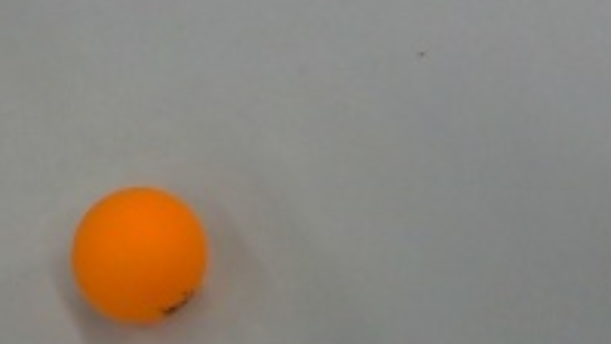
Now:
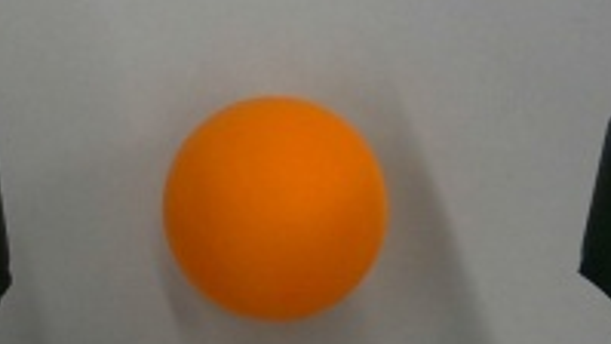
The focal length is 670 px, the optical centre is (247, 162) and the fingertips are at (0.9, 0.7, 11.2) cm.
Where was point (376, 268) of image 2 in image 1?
[207, 282]
